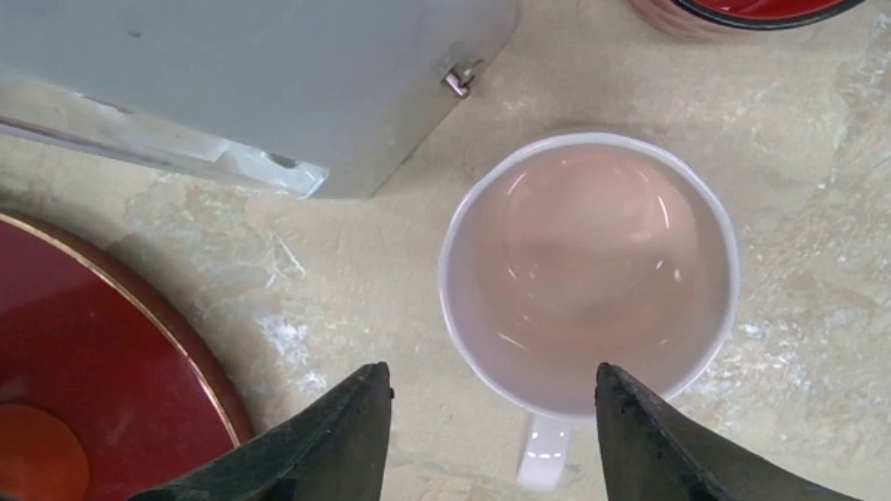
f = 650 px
<question>Does the white mug near <592, 205> lie left or right of the jaws? Reply in plain English.</question>
<answer>With respect to the fingers, the white mug near <592, 205> is located on the right.</answer>
<question>What's the forward offset of the white mug near <592, 205> from the fingertips along the tool axis? Reply in plain English.</question>
<answer>The forward distance from the fingertips along the approach axis to the white mug near <592, 205> is 13.0 cm.</answer>
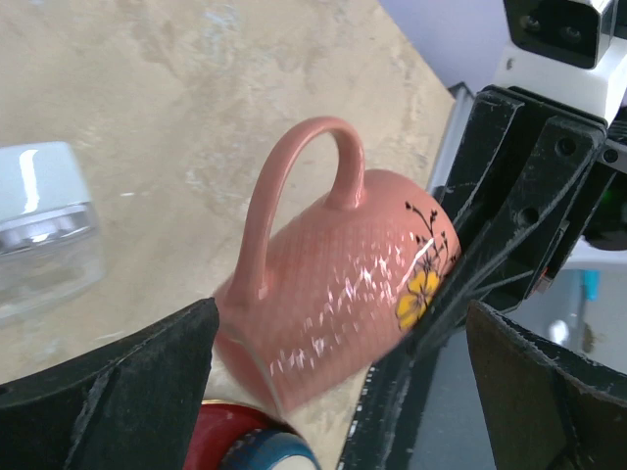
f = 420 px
<question>What's the forward offset of the glossy pink mug near <324, 296> from the fingertips along the tool axis? Reply in plain English.</question>
<answer>The forward distance from the fingertips along the approach axis to the glossy pink mug near <324, 296> is 1.1 cm.</answer>
